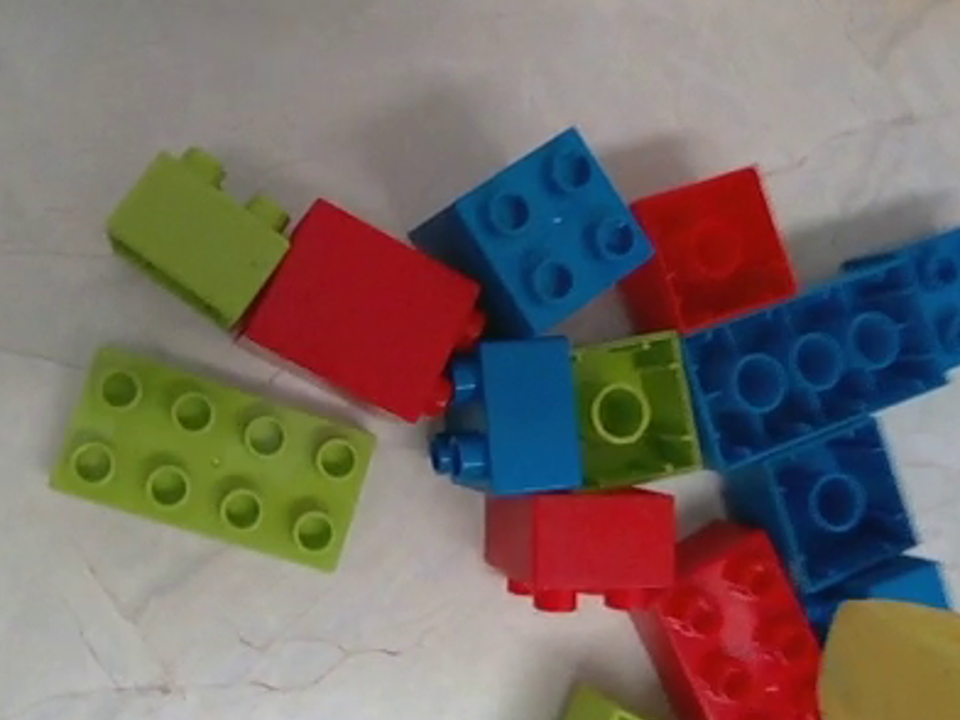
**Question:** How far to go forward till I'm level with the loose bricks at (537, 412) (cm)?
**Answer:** Roughly 9.7 centimeters

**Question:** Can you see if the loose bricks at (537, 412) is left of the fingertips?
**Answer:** No

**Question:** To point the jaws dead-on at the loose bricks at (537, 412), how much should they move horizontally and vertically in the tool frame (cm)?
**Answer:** 3.5 centimeters to the right, 3.6 centimeters down

